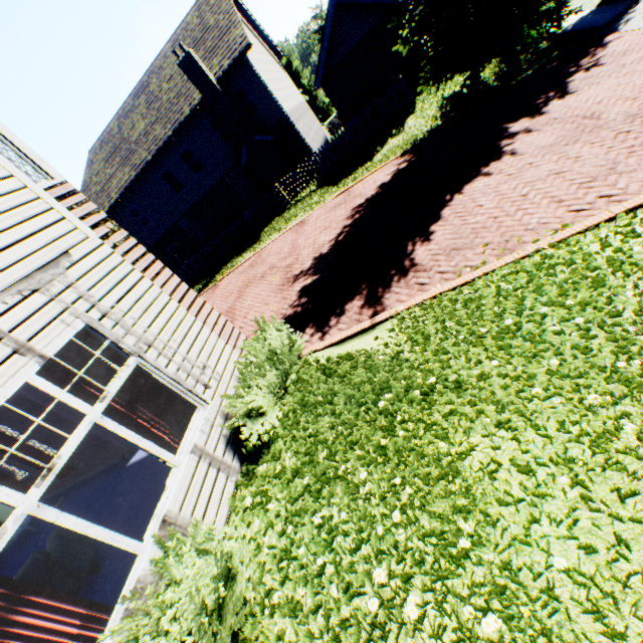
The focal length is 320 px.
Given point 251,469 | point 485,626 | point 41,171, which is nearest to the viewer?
point 485,626

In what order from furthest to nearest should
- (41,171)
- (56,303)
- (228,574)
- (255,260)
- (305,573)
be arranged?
1. (255,260)
2. (41,171)
3. (56,303)
4. (228,574)
5. (305,573)

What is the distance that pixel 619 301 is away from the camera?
12.0 ft

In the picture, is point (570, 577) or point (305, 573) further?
point (305, 573)

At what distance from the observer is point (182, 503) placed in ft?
12.5

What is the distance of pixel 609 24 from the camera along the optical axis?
10617 millimetres

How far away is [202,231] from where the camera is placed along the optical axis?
23438mm

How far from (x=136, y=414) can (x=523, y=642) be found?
443cm

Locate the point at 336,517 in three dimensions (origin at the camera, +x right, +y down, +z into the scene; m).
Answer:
(0.14, 1.94, 3.18)

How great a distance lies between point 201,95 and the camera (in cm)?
1830

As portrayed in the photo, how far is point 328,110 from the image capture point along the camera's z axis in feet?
135

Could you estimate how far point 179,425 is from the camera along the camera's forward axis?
15.2 feet

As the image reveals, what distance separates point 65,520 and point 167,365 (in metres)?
1.99

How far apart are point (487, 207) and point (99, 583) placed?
378 inches

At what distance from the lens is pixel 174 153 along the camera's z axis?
2033 centimetres

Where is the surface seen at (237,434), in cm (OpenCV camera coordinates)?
(-129, 173, 493)

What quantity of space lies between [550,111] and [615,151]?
3.76 metres

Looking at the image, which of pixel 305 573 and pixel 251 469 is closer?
pixel 305 573

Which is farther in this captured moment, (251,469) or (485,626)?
(251,469)

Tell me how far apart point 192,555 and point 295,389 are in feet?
8.19

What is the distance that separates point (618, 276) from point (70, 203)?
7767 millimetres

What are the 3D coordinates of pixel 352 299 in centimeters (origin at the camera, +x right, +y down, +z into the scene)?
(67, -47, 702)

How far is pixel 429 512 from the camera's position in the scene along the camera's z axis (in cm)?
292
